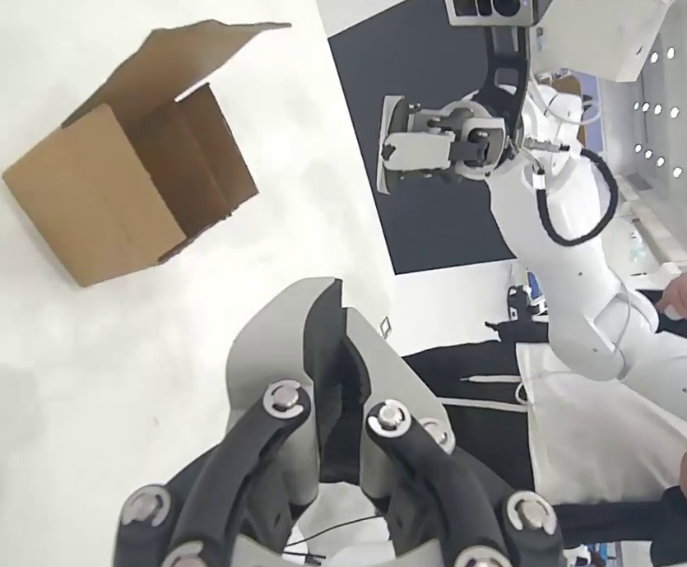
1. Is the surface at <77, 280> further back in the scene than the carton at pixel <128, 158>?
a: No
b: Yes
b
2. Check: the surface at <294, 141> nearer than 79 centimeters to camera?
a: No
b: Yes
b
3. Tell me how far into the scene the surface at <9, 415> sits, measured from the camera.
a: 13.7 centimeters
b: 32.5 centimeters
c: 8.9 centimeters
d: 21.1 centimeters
d
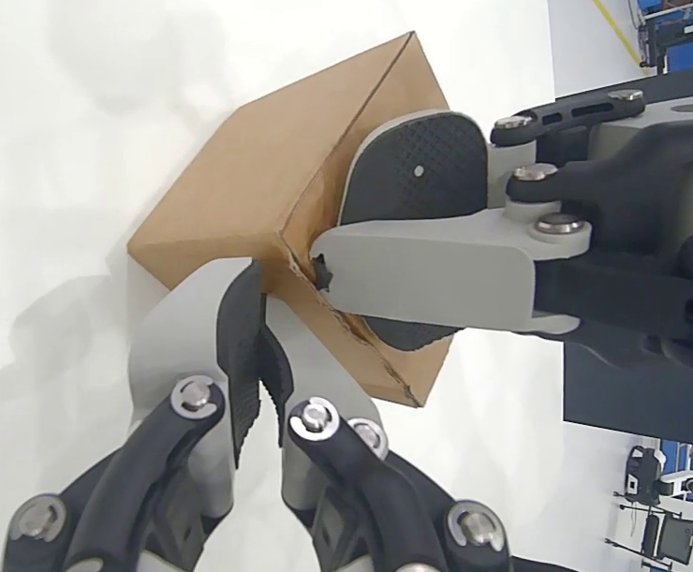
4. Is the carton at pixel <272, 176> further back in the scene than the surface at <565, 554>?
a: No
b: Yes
a
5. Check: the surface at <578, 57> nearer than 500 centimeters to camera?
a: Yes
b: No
a
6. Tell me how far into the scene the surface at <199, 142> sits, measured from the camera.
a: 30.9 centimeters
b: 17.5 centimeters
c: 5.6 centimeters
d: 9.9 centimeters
b
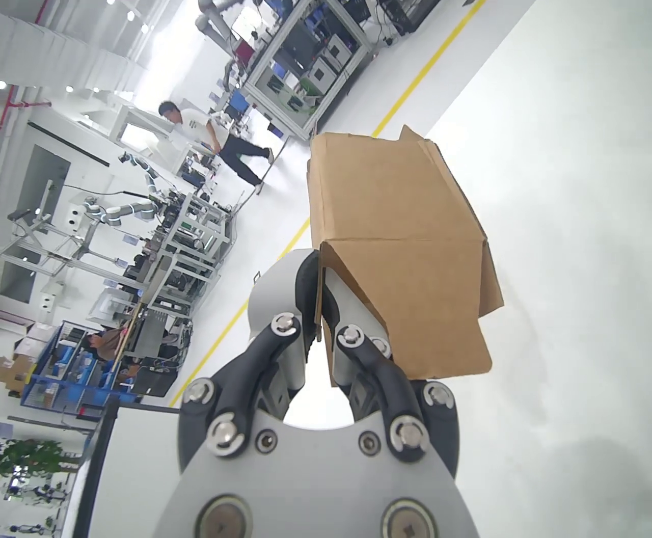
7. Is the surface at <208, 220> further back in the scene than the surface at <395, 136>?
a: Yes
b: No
a
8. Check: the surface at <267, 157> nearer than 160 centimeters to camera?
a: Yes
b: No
b
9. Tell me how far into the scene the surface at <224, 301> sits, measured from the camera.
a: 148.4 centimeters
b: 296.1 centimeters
b
